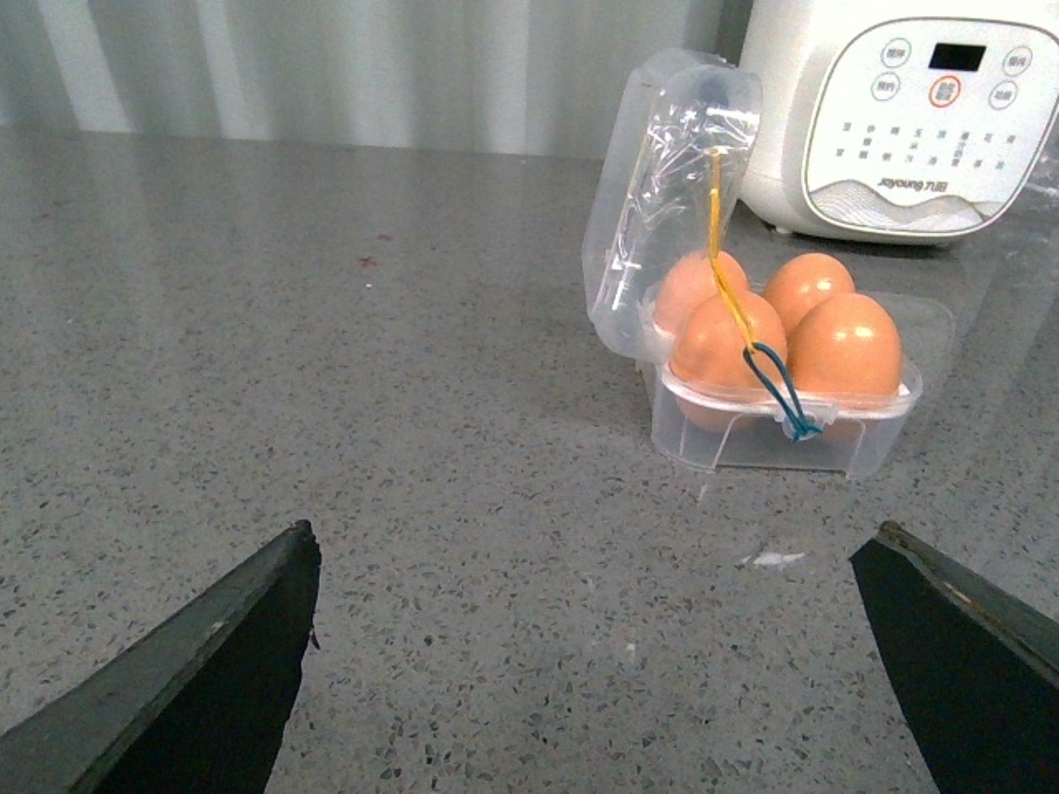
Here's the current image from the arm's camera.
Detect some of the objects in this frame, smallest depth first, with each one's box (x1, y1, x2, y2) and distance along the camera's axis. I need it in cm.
1. brown egg: [788, 294, 902, 395], 23.8 cm
2. brown egg: [670, 289, 788, 390], 23.9 cm
3. brown egg: [763, 253, 855, 336], 27.9 cm

